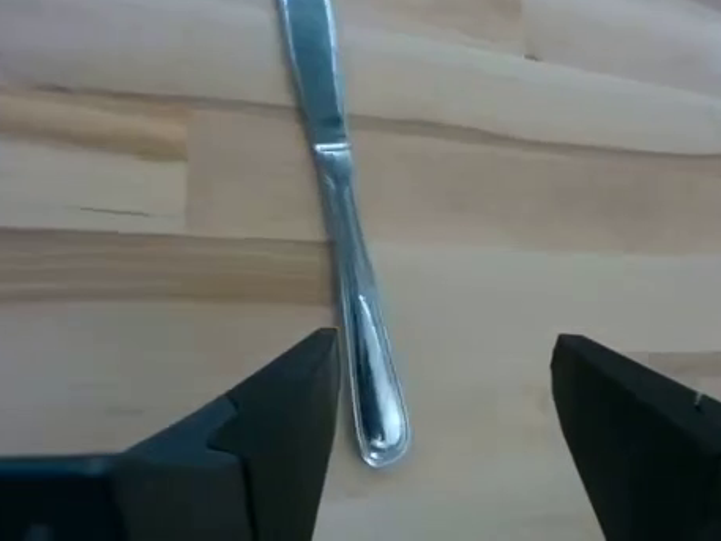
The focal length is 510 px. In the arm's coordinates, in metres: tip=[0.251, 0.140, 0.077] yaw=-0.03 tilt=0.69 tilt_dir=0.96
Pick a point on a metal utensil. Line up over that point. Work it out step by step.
Metal utensil: at (384, 417)
Where the gripper would land: (338, 358)
Gap right in the picture ≈ 0.016 m
Gap up in the picture ≈ -0.020 m
Picture right, in the arm's axes = (cos(yaw), sin(yaw)) = (cos(-0.03), sin(-0.03)) = (1.000, -0.030)
Picture up, in the arm's axes = (-sin(yaw), cos(yaw)) = (0.030, 1.000)
Move = gap right × picture right + gap up × picture up = 0.016 × (1.000, -0.030) + (-0.020) × (0.030, 1.000) = (0.015, -0.020) m
Goal = tip + move = (0.251, 0.140) + (0.015, -0.020) = (0.266, 0.120) m
Length of the move = √(0.015² + (-0.020)²) = 0.025 m
Lined up before the move (within 0.02 m)? 0.025 ≥ 0.02, so no
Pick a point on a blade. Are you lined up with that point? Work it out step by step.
Blade: at (317, 100)
Where the gripper would land: (338, 358)
Gap right in the picture ≈ -0.012 m
Gap up in the picture ≈ 0.095 m
Picture right, in the arm's axes = (cos(yaw), sin(yaw)) = (cos(-0.03), sin(-0.03)) = (1.000, -0.030)
Picture up, in the arm's axes = (-sin(yaw), cos(yaw)) = (0.030, 1.000)
Move = gap right × picture right + gap up × picture up = -0.012 × (1.000, -0.030) + 0.095 × (0.030, 1.000) = (-0.009, 0.095) m
Goal = tip + move = (0.251, 0.140) + (-0.009, 0.095) = (0.242, 0.235) m
Length of the move = √((-0.009)² + 0.095²) = 0.095 m
Lined up (within 0.02 m)? 0.095 ≥ 0.02, so no
